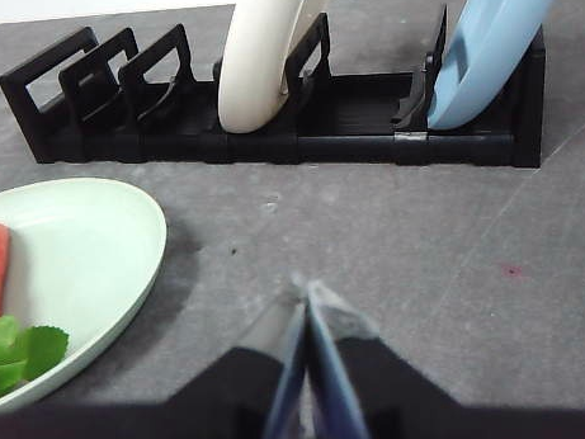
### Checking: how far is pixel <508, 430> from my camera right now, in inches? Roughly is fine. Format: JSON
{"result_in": 2}

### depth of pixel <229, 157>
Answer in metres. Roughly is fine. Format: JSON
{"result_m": 0.44}

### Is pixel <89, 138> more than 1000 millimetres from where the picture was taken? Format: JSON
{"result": false}

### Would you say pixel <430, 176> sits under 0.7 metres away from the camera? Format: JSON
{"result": true}

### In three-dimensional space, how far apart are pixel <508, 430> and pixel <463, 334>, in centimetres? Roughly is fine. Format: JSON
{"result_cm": 22}

